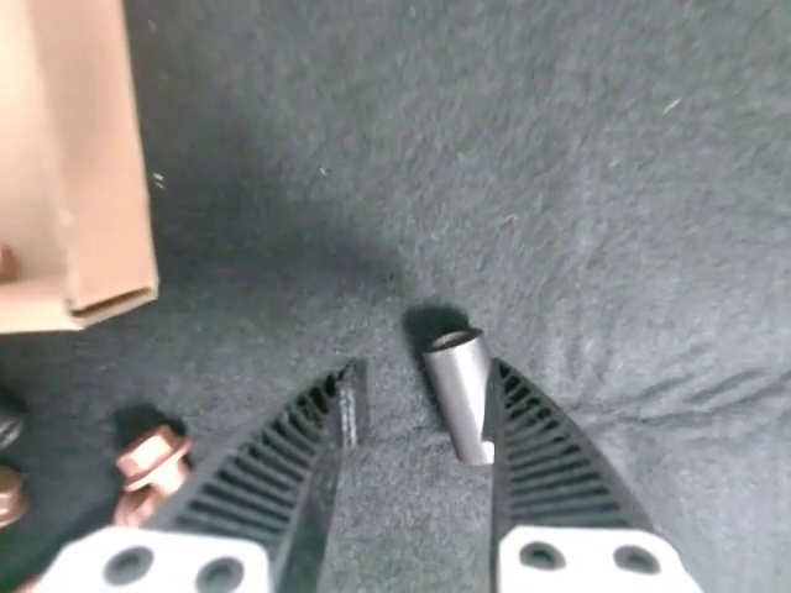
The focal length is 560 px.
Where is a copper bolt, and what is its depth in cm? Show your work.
Position in the image: (152, 462)
Endpoints: (118, 459), (186, 462)
Apparent size = sqrt((186 - 118)^2 + (462 - 459)^2) = 68 px
Real size: about 1.9 cm
Depth = focal length * real size / apparent size = 560 * 1.9 / 68 = 15.6 cm
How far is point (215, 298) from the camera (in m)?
0.163
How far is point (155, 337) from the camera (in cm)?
16.6
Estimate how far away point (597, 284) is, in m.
0.158
